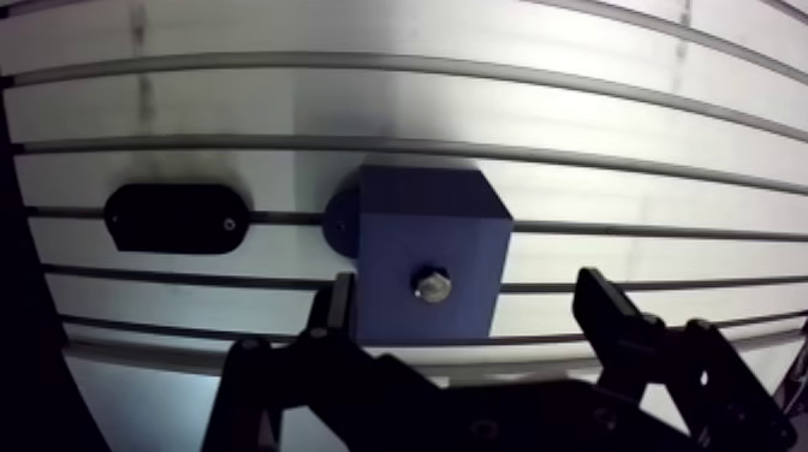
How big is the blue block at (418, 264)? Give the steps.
Physical span ~ 10.1 cm
Edge pixels: (418, 167), (418, 343)
Span in pixels = 343 - 167 = 176 px
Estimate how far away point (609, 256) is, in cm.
31.5
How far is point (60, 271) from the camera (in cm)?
30.3
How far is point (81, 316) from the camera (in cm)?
31.9
